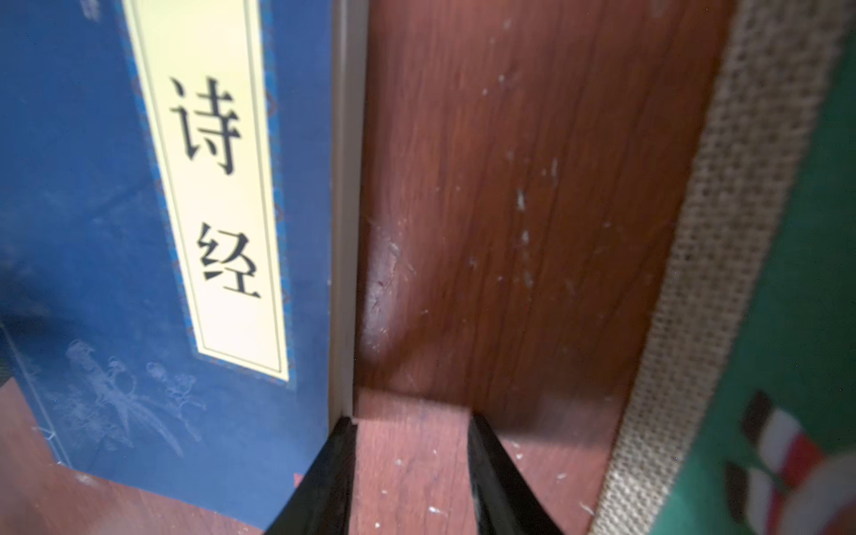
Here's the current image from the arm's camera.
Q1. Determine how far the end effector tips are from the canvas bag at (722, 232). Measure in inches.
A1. The gap is 3.6 in.

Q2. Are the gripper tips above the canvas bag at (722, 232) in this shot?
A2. No.

